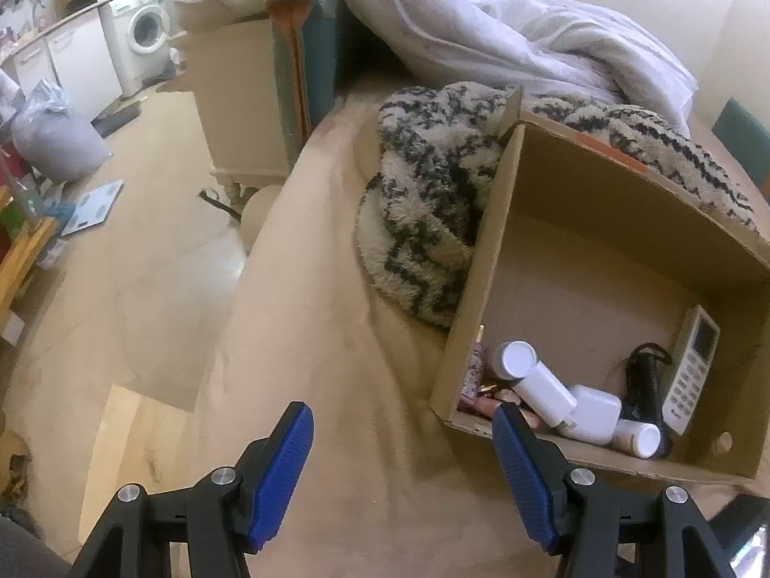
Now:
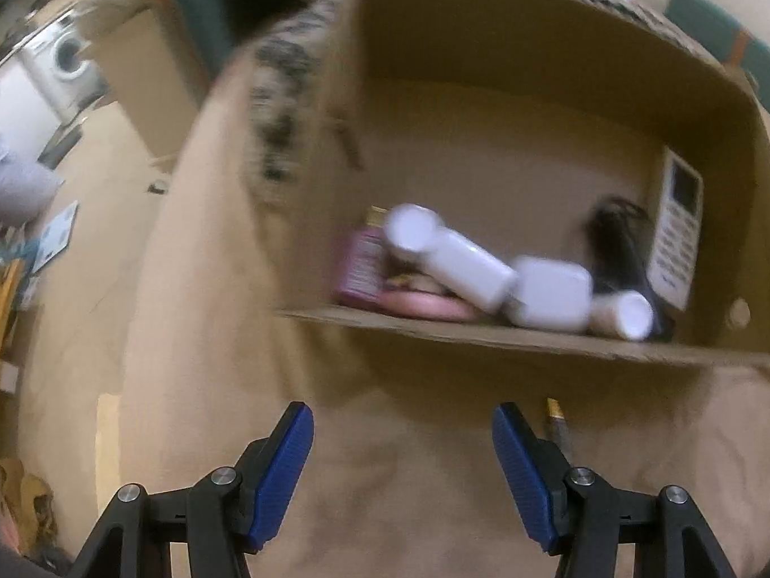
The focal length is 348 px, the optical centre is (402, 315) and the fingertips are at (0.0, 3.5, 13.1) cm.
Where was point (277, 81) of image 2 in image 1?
[409, 177]
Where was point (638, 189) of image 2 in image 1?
[669, 337]
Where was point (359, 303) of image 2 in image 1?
[459, 403]
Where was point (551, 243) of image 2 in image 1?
[598, 374]
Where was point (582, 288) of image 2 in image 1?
[614, 414]
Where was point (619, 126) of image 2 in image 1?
[666, 281]
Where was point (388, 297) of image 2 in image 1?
[480, 402]
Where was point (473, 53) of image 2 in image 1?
[578, 210]
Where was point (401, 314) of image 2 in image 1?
[487, 417]
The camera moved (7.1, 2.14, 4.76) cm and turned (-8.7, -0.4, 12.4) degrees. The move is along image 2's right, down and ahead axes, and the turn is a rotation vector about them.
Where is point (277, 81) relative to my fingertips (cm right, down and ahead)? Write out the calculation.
Same point in image 1: (409, 177)
Lens distortion: too large to triangulate
Depth by eye ≈ 19.7 cm
Right of the camera ≈ -9.0 cm
Down from the camera ≈ -16.9 cm
From the fingertips = (right, down, depth) - fingertips = (-9.0, -16.9, 19.7) - (0.0, 3.5, 13.1) = (-9.0, -20.4, 6.6) cm
Would closing now pinch that exact spot? no
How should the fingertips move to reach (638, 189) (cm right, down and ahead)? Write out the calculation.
Same point in image 1: (669, 337)
Lens distortion: too large to triangulate
Depth by eye ≈ 20.6 cm
Right of the camera ≈ 17.9 cm
Down from the camera ≈ -9.5 cm
From the fingertips = (right, down, depth) - fingertips = (17.9, -9.5, 20.6) - (0.0, 3.5, 13.1) = (17.9, -13.0, 7.5) cm
Would closing now pinch that exact spot? no
